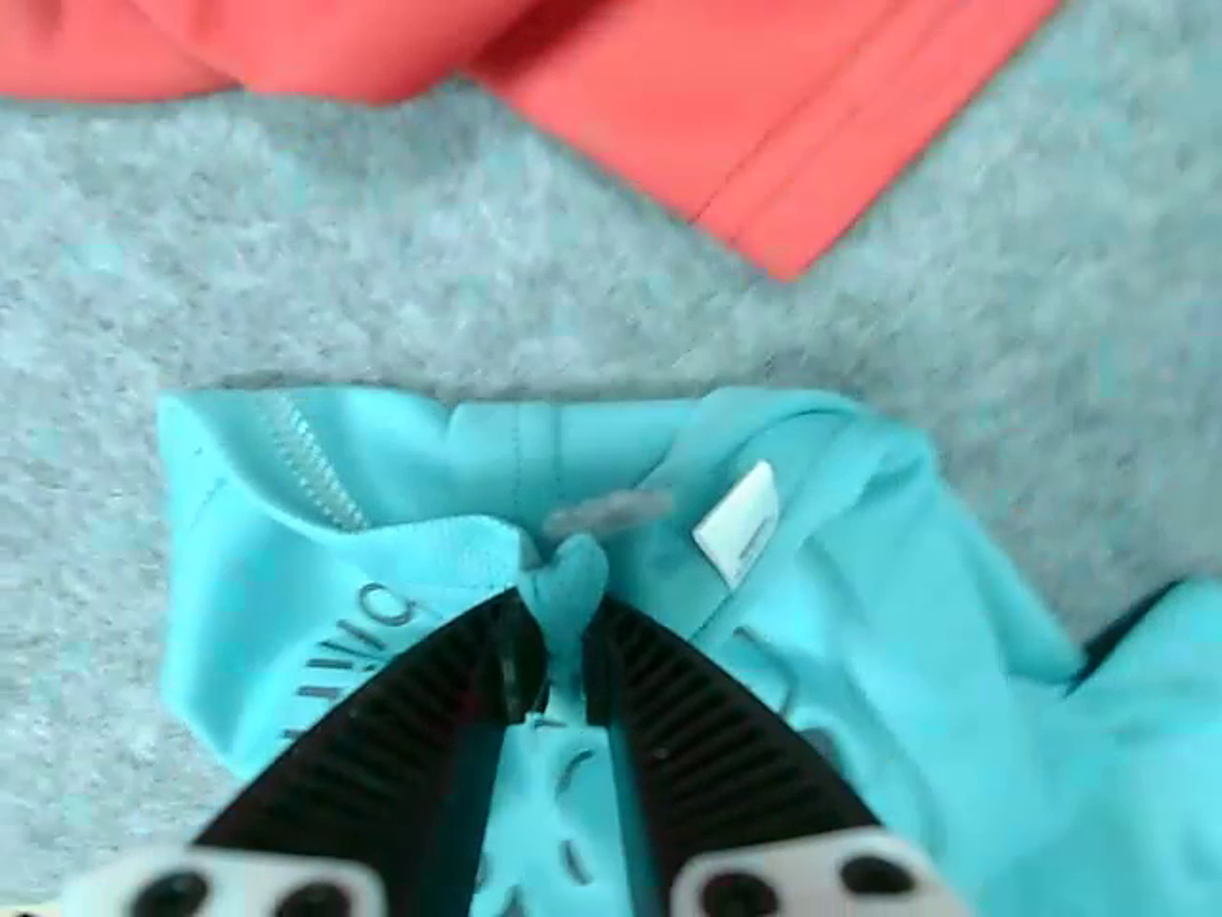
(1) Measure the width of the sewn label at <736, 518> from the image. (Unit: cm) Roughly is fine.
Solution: Somewhere near 1 centimeter.
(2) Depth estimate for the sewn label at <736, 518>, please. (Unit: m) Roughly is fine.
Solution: 0.14 meters or so.
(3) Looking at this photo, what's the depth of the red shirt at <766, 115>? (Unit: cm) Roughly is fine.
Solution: It's roughly 13 centimeters from the lens.
